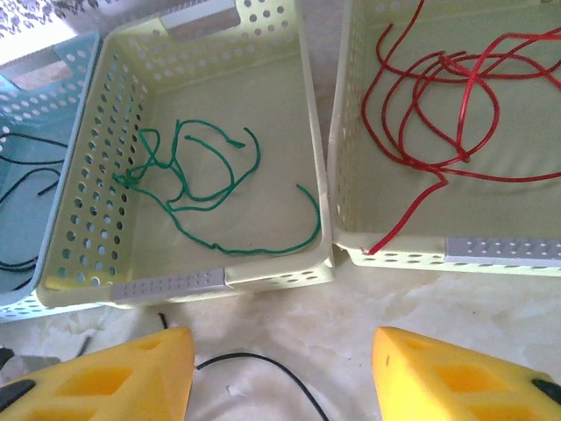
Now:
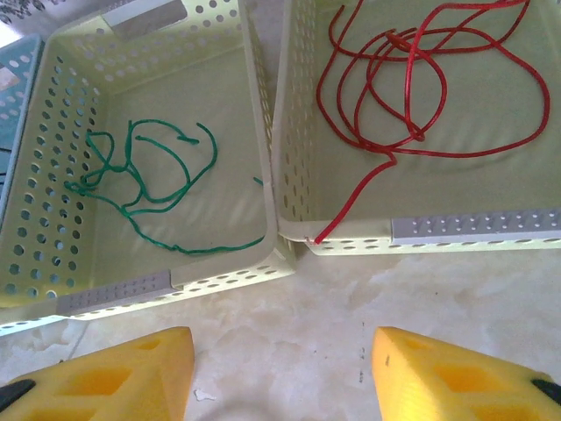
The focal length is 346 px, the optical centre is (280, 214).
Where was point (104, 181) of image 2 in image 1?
[147, 176]
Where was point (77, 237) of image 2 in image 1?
[120, 227]
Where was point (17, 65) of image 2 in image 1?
[74, 59]
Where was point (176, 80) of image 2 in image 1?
[222, 83]
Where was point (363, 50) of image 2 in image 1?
[410, 69]
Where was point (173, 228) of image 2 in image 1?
[214, 227]
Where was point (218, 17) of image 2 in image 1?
[270, 26]
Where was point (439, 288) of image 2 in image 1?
[477, 308]
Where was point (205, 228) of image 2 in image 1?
[245, 229]
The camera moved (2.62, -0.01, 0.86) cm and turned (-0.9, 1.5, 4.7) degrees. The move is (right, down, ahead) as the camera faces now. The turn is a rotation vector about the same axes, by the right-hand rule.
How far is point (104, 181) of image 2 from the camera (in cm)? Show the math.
In image 1: (147, 176)
Lens distortion: small
Without the rotation = (147, 176) rotated by (0.9, -1.5, -4.7) degrees = (133, 182)
Disparity in x = 133 - 104 = 29 px
Pixels from centre = 133 - 280 = -147 px
Depth = (focal length · move right - pixels from centre · move ahead) / disparity = (346 · 2.62 - (-147) · 0.86) / 29 = (906.52 - (-126.42)) / 29 = 1032.94 / 29 = 35.6 cm
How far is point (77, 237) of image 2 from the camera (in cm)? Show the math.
In image 1: (120, 227)
Lens distortion: small
Without the rotation = (120, 227) rotated by (0.9, -1.5, -4.7) degrees = (110, 235)
Disparity in x = 110 - 77 = 33 px
Pixels from centre = 110 - 280 = -170 px
Depth = (focal length · move right - pixels from centre · move ahead) / disparity = (346 · 2.62 - (-170) · 0.86) / 33 = (906.52 - (-146.2)) / 33 = 1052.72 / 33 = 31.9 cm
